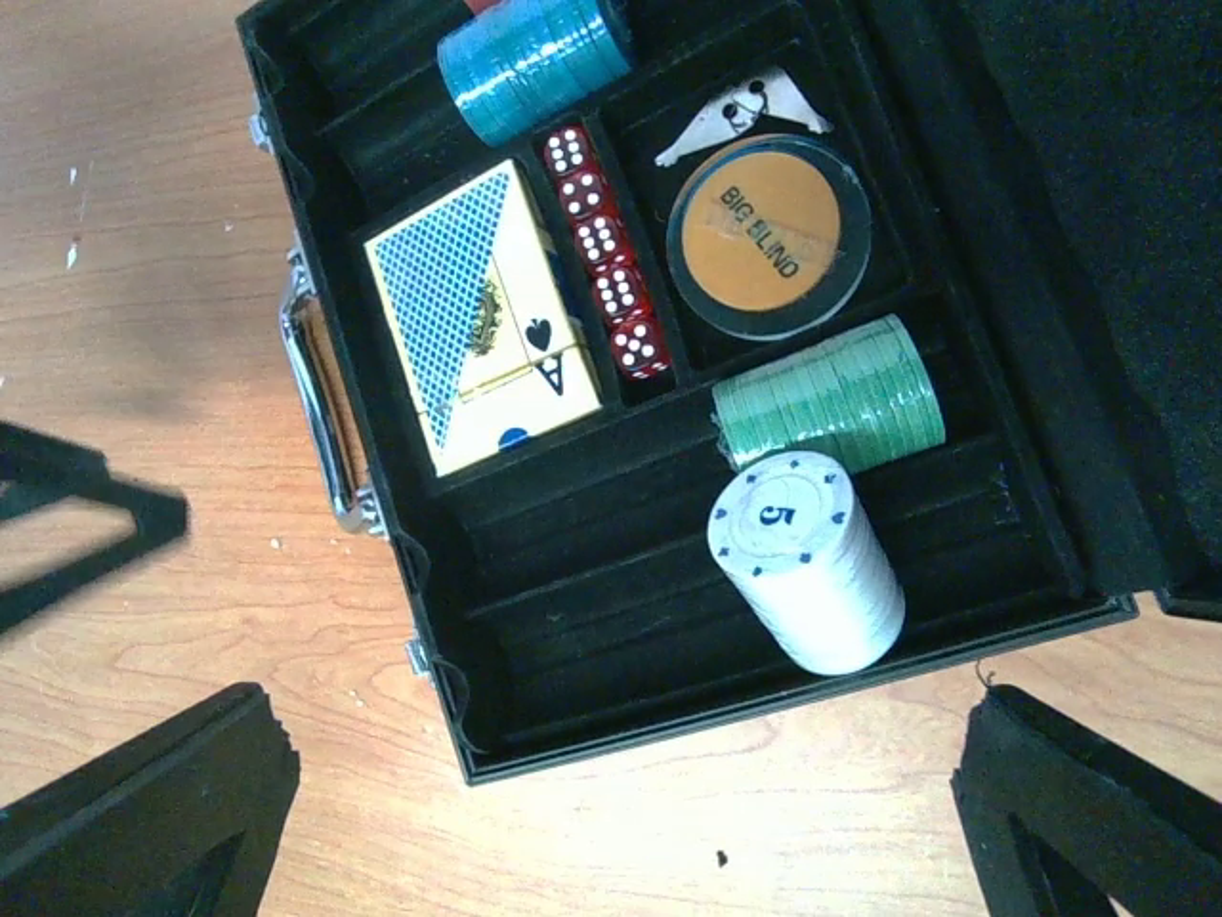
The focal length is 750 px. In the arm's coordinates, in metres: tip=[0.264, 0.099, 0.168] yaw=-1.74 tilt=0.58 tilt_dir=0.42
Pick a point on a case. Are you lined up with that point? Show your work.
Case: at (583, 629)
Going straight down, the gripper lands at: (753, 603)
Error right in the image ~ -0.069 m
Error up in the image ~ -0.023 m
Image right, in the arm's axes = (cos(yaw), sin(yaw)) = (cos(-1.74), sin(-1.74)) = (-0.168, -0.986)
Image up, in the arm's axes = (-sin(yaw), cos(yaw)) = (0.986, -0.168)
Move = error right * image right + error up * image up = -0.069 * (-0.168, -0.986) + (-0.023) * (0.986, -0.168) = (-0.011, 0.072) m
New position = tip + move = (0.264, 0.099) + (-0.011, 0.072) = (0.253, 0.171) m
Length of the move = sqrt((-0.011)**2 + 0.072**2) = 0.073 m
Lined up (within 0.02 m)? 0.073 >= 0.02, so no
